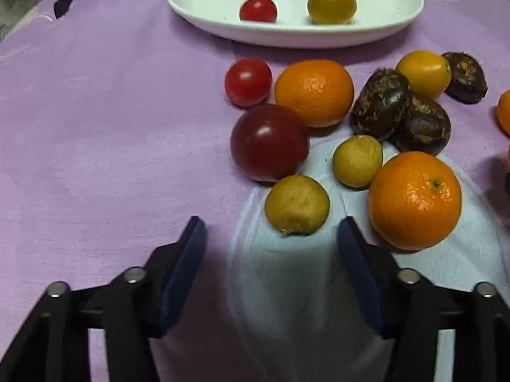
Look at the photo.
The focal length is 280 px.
A time-of-flight sensor at the camera times light round trips. Which gives the shorter round trip: the olive-yellow tomato at x=331, y=3 or the tangerine at x=415, y=200?
the tangerine
From the camera's own point of view, is the white oval plate at x=362, y=35 toward its right or left?
right
When painting this scene from back to front, would the small yellow-green fruit at x=297, y=205 be painted before the olive-yellow tomato at x=331, y=3?
no
After a left-right flip of the image, is the small yellow-green fruit at x=297, y=205 to the left or right of the tangerine at x=415, y=200?
right
